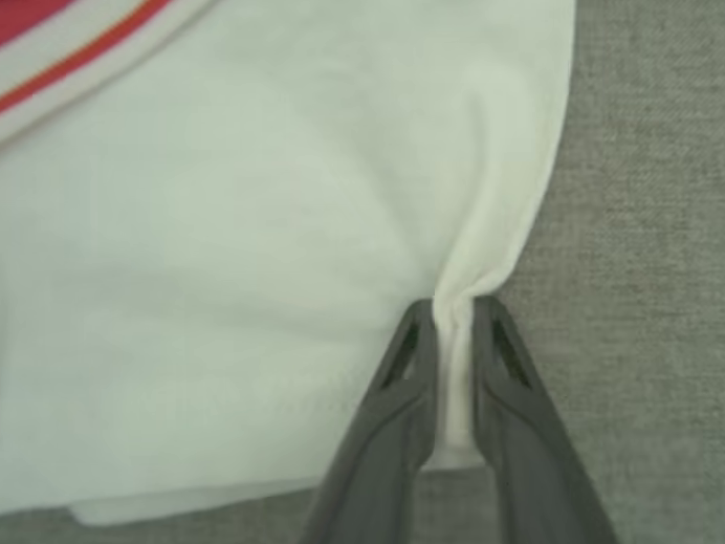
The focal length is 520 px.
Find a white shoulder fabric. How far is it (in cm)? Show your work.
Location: (144, 289)
Endpoints: (198, 19), (279, 492)
Size in pixels = sqrt((279 - 198)**2 + (492 - 19)**2) = 480 px
Actual size ~ 8.7 cm
Depth = focal length * actual size / size in pixels = 520 * 8.7 / 480 = 9.4 cm
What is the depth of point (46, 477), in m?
0.085
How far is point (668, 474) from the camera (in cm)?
9.1
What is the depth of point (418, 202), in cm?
9.4
